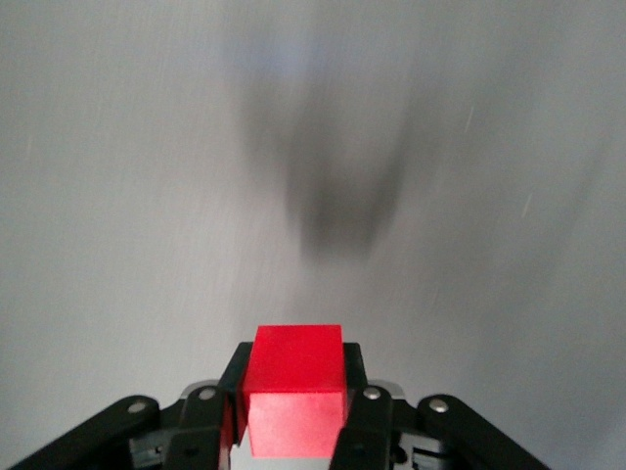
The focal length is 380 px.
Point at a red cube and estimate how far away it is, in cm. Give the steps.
Location: (294, 382)
Opposite edges: (244, 391), (345, 391)
Apparent size = 345 - 244 = 101 px
Real size ≈ 3.2 cm
Depth = focal length · real size / apparent size = 380 · 3.2 / 101 = 12.0 cm
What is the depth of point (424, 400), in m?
0.113
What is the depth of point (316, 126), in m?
0.172
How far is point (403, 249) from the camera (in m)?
0.198
